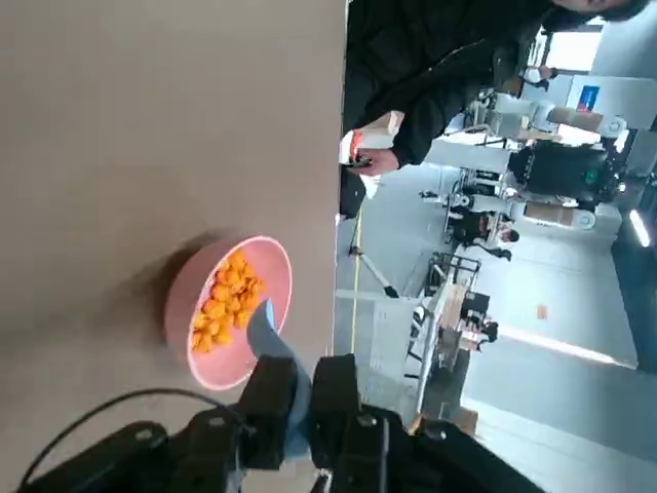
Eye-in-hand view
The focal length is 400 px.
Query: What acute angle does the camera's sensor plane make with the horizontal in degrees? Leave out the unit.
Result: 67
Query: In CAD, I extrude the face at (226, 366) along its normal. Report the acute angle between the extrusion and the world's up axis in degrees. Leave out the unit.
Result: 73
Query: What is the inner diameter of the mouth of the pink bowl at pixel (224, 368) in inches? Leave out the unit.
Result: 5.0
